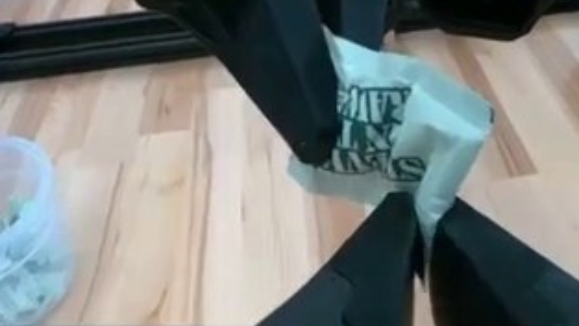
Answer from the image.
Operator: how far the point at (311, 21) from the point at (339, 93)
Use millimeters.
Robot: Approximately 17 millimeters.
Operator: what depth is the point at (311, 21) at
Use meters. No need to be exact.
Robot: 0.12 meters, roughly.
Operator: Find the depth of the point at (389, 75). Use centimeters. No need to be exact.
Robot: The point at (389, 75) sits about 11 centimeters away.
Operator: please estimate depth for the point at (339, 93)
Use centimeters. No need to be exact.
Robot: About 11 centimeters from the camera.
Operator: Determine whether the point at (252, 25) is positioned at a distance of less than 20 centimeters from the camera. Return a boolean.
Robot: true
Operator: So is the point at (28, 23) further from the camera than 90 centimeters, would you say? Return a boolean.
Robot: false
